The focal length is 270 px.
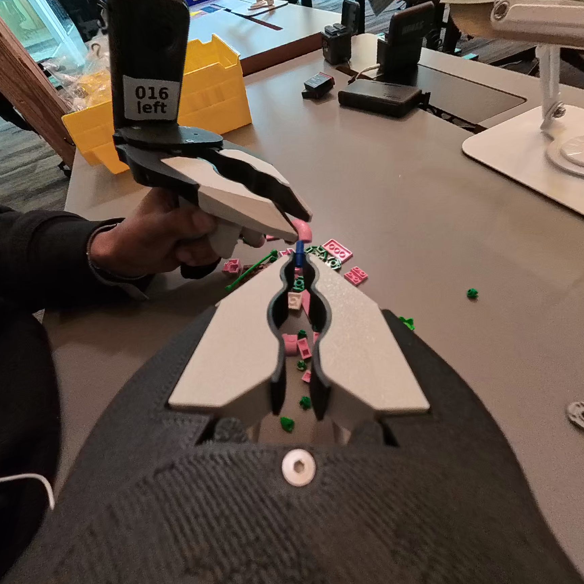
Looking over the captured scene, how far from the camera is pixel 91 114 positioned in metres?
0.400

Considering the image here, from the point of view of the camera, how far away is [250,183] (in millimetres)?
189

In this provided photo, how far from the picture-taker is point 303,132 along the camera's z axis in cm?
44.2

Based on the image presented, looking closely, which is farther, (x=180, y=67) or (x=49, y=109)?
(x=49, y=109)

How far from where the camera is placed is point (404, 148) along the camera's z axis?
0.363 meters

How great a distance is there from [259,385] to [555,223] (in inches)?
12.94

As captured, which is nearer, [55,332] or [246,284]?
[246,284]

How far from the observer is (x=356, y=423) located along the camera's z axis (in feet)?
0.231

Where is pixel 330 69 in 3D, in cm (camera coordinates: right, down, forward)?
(8.7, -49.4, 57.4)

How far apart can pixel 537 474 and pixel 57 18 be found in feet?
23.523

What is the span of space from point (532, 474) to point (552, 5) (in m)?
0.318

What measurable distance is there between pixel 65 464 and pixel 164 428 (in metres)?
0.238

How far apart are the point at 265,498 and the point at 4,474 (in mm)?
260

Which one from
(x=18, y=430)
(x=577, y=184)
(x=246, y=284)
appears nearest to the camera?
(x=246, y=284)

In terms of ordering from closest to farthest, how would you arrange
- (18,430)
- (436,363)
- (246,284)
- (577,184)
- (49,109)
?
(436,363) → (246,284) → (18,430) → (577,184) → (49,109)

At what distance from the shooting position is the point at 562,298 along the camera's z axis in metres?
0.210

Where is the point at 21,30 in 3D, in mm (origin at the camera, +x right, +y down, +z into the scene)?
(-3965, -3852, 3941)

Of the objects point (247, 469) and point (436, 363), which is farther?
point (436, 363)

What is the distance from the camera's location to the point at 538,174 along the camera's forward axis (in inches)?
11.13

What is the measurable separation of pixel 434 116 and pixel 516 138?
0.400 feet

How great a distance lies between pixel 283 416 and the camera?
207mm

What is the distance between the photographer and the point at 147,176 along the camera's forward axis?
0.551ft

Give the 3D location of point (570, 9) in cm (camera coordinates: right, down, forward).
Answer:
(19.4, -19.7, 17.3)
